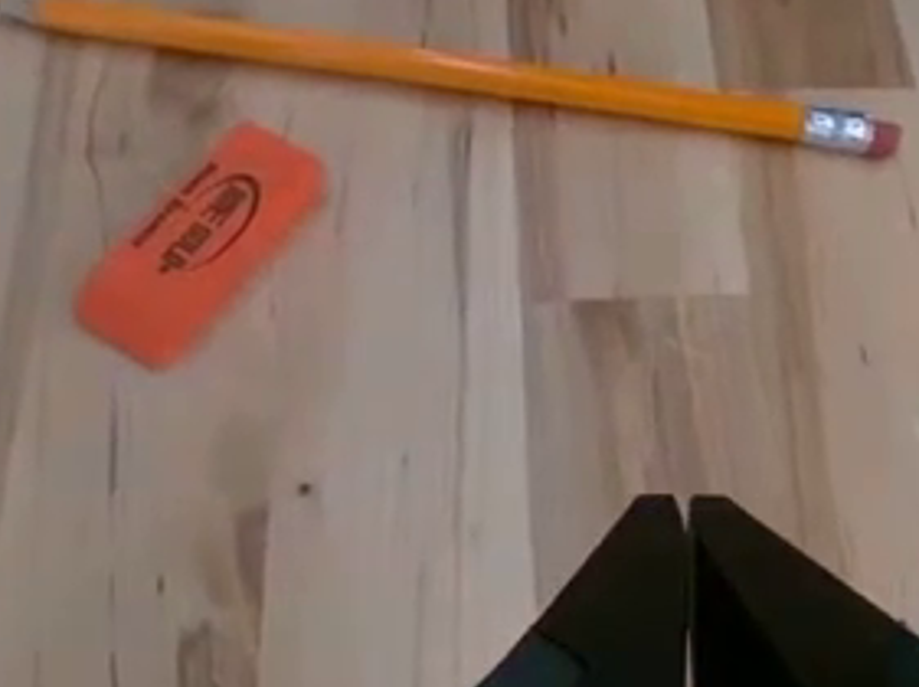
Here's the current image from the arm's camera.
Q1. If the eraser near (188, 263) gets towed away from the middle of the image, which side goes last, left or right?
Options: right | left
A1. right

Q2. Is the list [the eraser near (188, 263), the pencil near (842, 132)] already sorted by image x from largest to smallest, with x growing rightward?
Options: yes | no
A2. no

